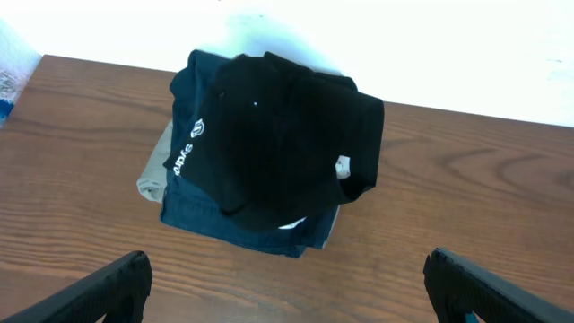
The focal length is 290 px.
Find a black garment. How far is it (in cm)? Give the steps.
Location: (288, 117)
Edges: (204, 99), (362, 191)
Apparent size = sqrt((362 - 204)^2 + (191 - 99)^2) = 183 px
Real size ≈ 22.1 cm
Depth = focal length * real size / apparent size = 290 * 22.1 / 183 = 35.0 cm
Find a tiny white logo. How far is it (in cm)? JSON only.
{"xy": [198, 126], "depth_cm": 33.6}
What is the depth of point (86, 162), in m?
0.46
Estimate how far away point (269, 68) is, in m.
0.37
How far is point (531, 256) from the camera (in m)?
0.43
